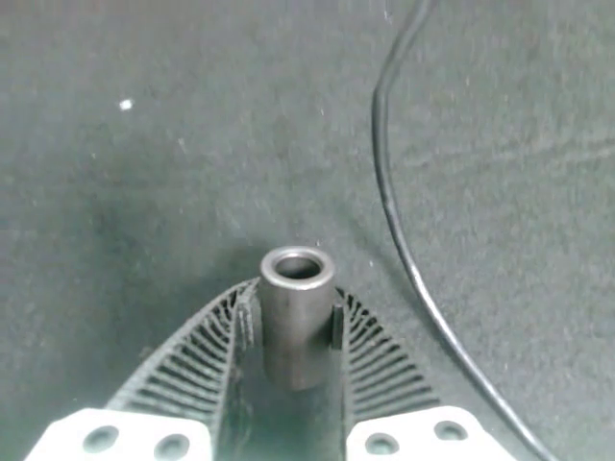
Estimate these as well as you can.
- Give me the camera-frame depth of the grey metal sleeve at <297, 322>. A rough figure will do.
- Looks like 11 cm.
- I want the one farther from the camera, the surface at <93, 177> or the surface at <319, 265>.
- The surface at <93, 177> is the more distant one.
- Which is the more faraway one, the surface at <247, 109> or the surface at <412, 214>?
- The more distant is the surface at <247, 109>.
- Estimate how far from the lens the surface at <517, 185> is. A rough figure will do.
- 16 cm from the camera.
